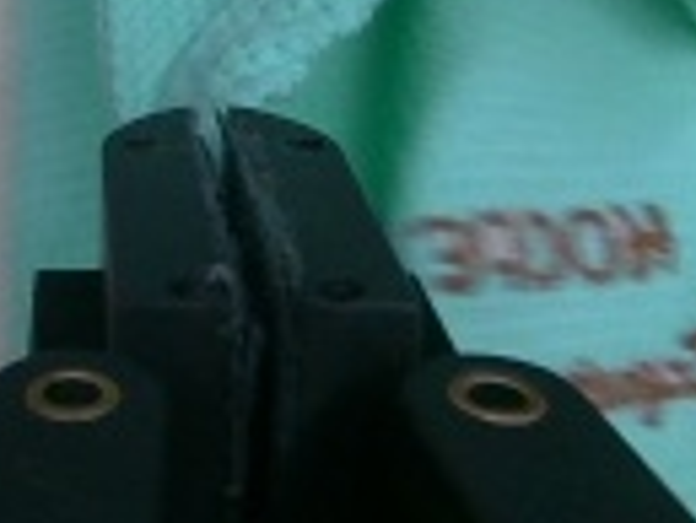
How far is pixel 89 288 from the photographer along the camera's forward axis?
0.304 feet

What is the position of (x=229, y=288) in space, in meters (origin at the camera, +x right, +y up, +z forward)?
(-0.009, -0.002, 0.083)

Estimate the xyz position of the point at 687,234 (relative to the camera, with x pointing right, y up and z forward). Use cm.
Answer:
(4.0, 0.4, 15.4)

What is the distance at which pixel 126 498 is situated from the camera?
2.54 inches

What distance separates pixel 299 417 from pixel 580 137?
3.39 inches

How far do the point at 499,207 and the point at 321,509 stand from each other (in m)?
0.070

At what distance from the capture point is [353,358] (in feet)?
0.269

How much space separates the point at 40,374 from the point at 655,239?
96mm

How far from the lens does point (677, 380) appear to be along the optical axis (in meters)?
0.141

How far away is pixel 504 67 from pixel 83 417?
0.101 meters

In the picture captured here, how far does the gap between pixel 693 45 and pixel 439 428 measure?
11.3cm

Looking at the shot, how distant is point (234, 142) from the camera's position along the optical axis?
10.8 cm

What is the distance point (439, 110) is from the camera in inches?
5.97

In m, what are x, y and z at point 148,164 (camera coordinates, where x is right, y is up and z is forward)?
(-0.018, 0.008, 0.102)

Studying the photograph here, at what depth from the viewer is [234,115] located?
116 mm

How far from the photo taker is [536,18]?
16.6 cm

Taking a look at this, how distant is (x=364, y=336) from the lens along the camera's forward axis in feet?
0.268
